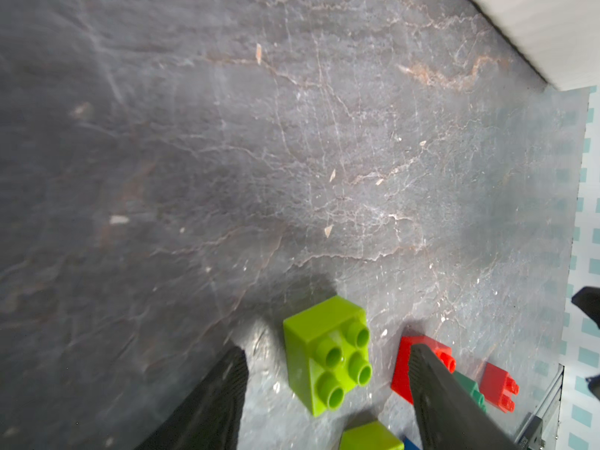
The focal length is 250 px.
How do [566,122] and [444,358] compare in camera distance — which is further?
[566,122]

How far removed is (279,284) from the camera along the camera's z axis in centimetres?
10.8

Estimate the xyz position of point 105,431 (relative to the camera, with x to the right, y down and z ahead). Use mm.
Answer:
(-57, 57, 82)

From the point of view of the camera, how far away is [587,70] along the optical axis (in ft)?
0.743

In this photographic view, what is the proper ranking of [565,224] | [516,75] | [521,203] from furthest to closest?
[565,224] → [521,203] → [516,75]

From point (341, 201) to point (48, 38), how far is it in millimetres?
104

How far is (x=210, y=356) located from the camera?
0.096 meters

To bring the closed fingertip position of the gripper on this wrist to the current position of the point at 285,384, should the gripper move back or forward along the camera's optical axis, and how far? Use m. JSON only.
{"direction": "forward", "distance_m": 0.018}

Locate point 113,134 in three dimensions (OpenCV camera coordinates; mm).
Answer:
(-52, -24, 76)

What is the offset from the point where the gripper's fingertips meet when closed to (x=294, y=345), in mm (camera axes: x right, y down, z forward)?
(-12, -2, 8)

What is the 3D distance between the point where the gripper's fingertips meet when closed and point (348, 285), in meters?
0.042

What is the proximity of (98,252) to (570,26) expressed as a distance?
319mm

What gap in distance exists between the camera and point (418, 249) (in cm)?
16.1

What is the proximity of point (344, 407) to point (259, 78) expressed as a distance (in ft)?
0.506

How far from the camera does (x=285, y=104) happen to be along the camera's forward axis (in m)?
0.102

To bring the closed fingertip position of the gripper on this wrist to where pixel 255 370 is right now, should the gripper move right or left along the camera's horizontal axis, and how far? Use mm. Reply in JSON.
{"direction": "left", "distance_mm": 27}

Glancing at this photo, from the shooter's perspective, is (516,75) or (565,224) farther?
(565,224)

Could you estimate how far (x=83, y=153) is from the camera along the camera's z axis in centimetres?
7.3

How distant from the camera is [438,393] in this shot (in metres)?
0.068

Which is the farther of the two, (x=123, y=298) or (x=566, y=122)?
(x=566, y=122)

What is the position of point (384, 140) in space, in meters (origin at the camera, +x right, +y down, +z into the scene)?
(0.047, -0.044, 0.134)

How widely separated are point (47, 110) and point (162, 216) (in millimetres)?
35

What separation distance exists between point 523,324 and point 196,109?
17.19 inches

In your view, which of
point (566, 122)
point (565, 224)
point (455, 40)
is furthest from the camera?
point (565, 224)

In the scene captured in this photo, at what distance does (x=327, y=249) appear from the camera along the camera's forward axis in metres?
0.120

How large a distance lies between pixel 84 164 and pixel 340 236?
95 millimetres

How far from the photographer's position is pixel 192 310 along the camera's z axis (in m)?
0.091
